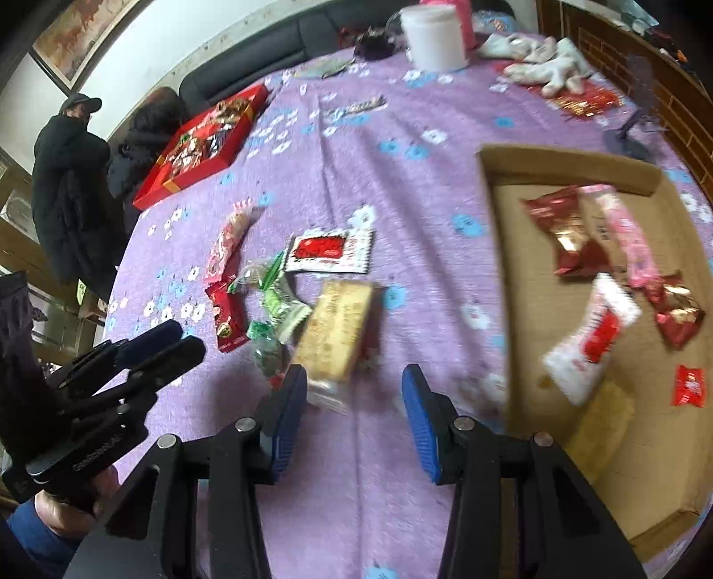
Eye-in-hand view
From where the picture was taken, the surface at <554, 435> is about 0.116m away.
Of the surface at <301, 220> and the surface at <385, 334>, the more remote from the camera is the surface at <301, 220>.
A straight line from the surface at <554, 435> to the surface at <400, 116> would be 0.328m long.
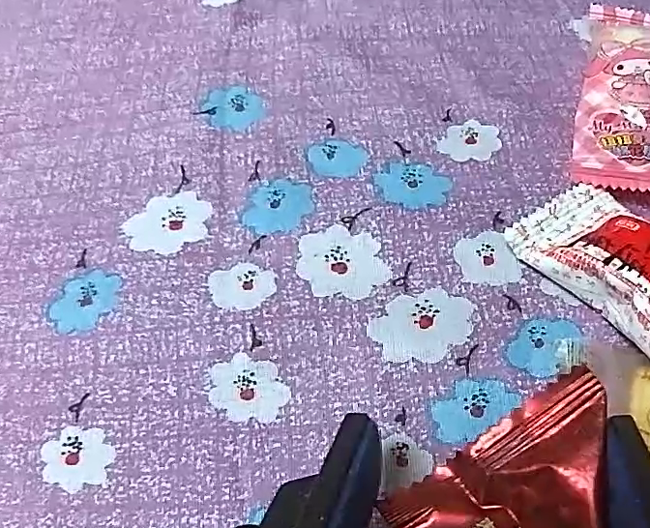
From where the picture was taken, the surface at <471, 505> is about 0.113m away.
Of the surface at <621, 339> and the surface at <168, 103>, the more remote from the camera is the surface at <168, 103>.
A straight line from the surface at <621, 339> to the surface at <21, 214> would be 0.191m long.
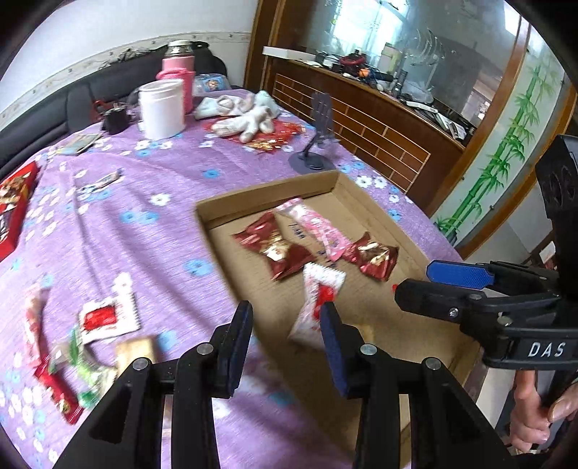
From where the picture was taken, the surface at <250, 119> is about 0.363m away.
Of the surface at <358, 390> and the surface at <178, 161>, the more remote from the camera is the surface at <178, 161>.
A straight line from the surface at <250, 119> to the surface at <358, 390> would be 0.429m long.
